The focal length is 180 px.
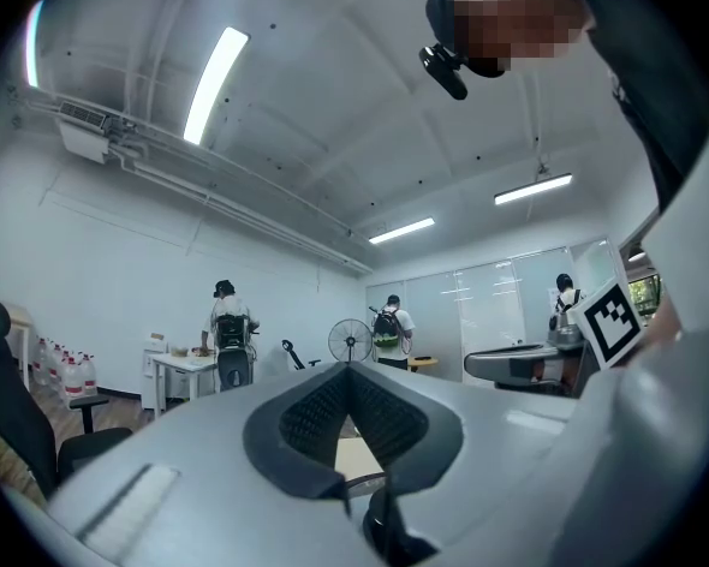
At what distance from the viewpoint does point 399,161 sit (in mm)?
2612

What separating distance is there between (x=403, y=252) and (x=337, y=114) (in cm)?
315.2

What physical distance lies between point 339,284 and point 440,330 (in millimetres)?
2499

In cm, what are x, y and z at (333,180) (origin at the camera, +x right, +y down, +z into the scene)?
(-38.2, -191.3, 305.3)

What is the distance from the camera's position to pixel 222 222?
2480 millimetres

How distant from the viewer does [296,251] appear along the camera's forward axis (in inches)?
141.43

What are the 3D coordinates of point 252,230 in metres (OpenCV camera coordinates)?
(-1.833, -0.962, 2.913)

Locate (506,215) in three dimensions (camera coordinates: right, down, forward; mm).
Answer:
(2995, -1302, 2822)

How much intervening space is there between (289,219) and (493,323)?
4.362 metres

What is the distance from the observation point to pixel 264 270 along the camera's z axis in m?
2.988

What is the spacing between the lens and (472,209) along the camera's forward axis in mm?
3262

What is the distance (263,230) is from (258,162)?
118.0 cm

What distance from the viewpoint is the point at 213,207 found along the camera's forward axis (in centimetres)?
203.1

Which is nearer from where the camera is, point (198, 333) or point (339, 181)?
point (198, 333)

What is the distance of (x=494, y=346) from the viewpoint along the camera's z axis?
2684mm

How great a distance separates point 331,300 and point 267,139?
10.901 feet

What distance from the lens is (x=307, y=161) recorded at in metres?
2.575

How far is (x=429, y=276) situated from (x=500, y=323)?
1.663 m

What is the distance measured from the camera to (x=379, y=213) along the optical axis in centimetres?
362.8

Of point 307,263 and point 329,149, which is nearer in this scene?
point 329,149
